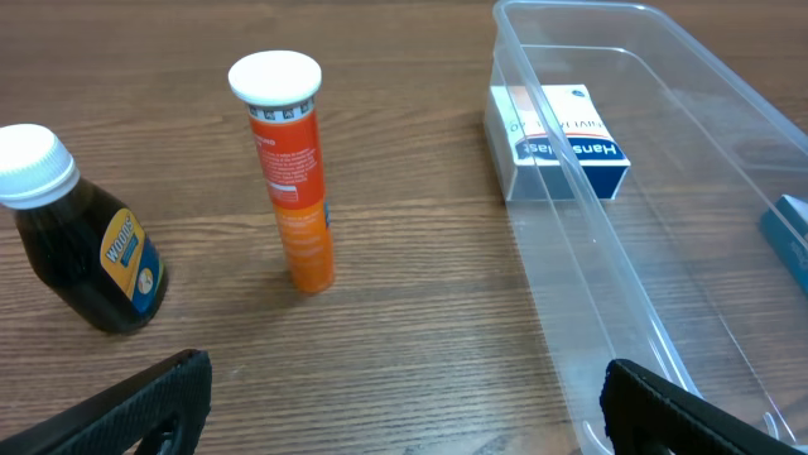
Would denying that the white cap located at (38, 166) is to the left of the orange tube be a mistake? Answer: yes
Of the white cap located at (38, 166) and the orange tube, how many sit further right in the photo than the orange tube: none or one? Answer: none
